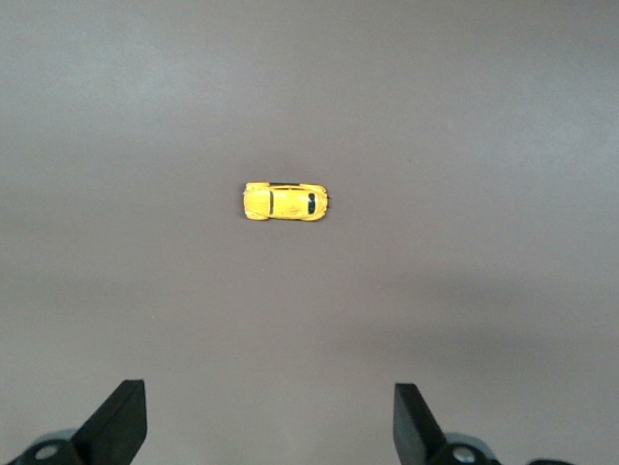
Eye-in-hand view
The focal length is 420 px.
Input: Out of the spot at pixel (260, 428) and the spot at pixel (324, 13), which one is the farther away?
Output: spot at pixel (260, 428)
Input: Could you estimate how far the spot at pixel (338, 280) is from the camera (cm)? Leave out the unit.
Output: 57.4
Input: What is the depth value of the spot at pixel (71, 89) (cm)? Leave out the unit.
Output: 53.1
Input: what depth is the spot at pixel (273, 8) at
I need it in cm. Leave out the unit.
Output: 51.5
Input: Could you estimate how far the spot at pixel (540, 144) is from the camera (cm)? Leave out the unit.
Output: 54.2
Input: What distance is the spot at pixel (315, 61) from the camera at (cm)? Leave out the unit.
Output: 52.6
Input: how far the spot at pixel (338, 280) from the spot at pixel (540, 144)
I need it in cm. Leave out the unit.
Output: 31.2
